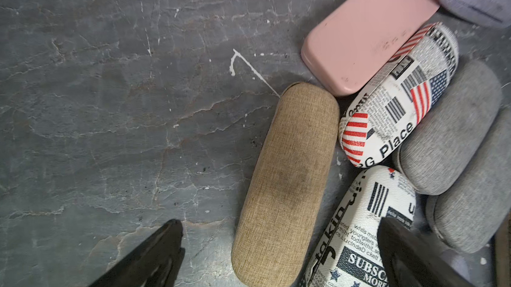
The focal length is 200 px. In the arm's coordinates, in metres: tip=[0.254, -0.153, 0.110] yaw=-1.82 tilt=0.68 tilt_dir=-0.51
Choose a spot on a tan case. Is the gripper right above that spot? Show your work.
Tan case: pixel (287, 191)
Where the gripper would land: (264, 204)
Error right in the image ≈ 0.018 m
Error up in the image ≈ 0.009 m
Image right, in the arm's axes = (cos(yaw), sin(yaw)) = (cos(-1.82), sin(-1.82)) = (-0.247, -0.969)
Image up, in the arm's axes = (-sin(yaw), cos(yaw)) = (0.969, -0.247)
Move = error right × image right + error up × image up = 0.018 × (-0.247, -0.969) + 0.009 × (0.969, -0.247) = (0.004, -0.020) m
Target = tip + move = (0.254, -0.153) + (0.004, -0.020) = (0.258, -0.173) m
Distance to move = √(0.004² + (-0.020)²) = 0.02040 m
Lined up (within 0.02 m)? 0.02040 ≥ 0.02, so no
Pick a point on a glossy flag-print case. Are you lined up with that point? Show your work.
Glossy flag-print case: pixel (398, 95)
Where the gripper would land: (264, 204)
Error right in the image ≈ 0.120 m
Error up in the image ≈ 0.085 m
Image right, in the arm's axes = (cos(yaw), sin(yaw)) = (cos(-1.82), sin(-1.82)) = (-0.247, -0.969)
Image up, in the arm's axes = (-sin(yaw), cos(yaw)) = (0.969, -0.247)
Move = error right × image right + error up × image up = 0.120 × (-0.247, -0.969) + 0.085 × (0.969, -0.247) = (0.053, -0.137) m
Target = tip + move = (0.254, -0.153) + (0.053, -0.137) = (0.307, -0.290) m
Distance to move = √(0.053² + (-0.137)²) = 0.147 m
Lined up (within 0.02 m)? 0.147 ≥ 0.02, so no
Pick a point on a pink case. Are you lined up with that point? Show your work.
Pink case: pixel (369, 26)
Where the gripper would land: (264, 204)
Error right in the image ≈ 0.102 m
Error up in the image ≈ 0.152 m
Image right, in the arm's axes = (cos(yaw), sin(yaw)) = (cos(-1.82), sin(-1.82)) = (-0.247, -0.969)
Image up, in the arm's axes = (-sin(yaw), cos(yaw)) = (0.969, -0.247)
Move = error right × image right + error up × image up = 0.102 × (-0.247, -0.969) + 0.152 × (0.969, -0.247) = (0.122, -0.136) m
Target = tip + move = (0.254, -0.153) + (0.122, -0.136) = (0.376, -0.289) m
Distance to move = √(0.122² + (-0.136)²) = 0.183 m
Lined up (within 0.02 m)? 0.183 ≥ 0.02, so no
